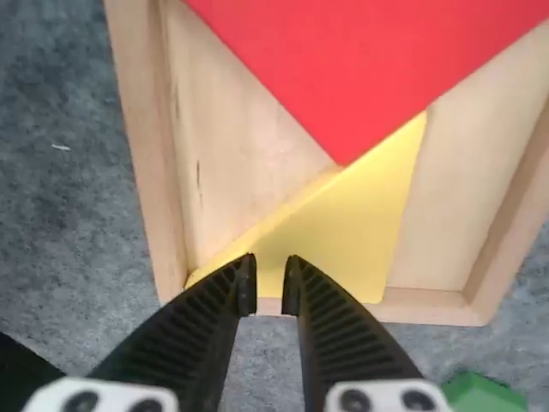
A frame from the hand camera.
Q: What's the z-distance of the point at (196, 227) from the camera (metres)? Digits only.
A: 0.141
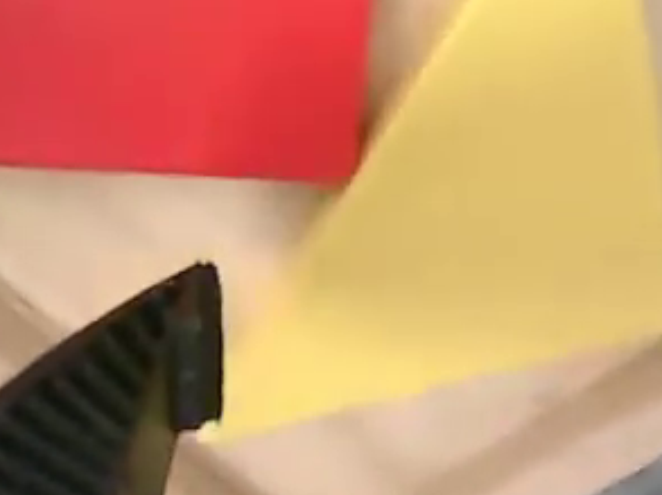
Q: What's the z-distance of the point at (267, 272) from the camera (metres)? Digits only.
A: 0.153
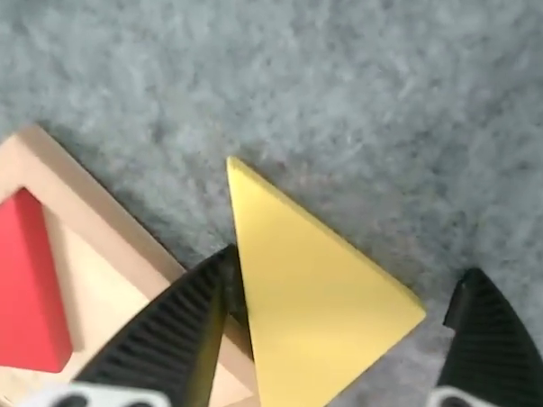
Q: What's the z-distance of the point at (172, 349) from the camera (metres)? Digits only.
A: 0.088
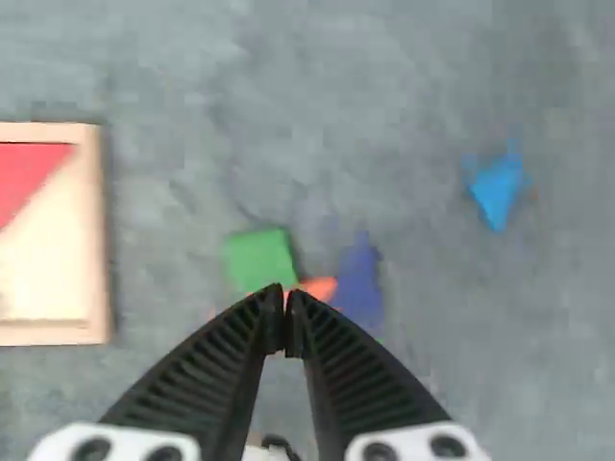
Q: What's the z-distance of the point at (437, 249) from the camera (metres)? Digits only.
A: 0.259
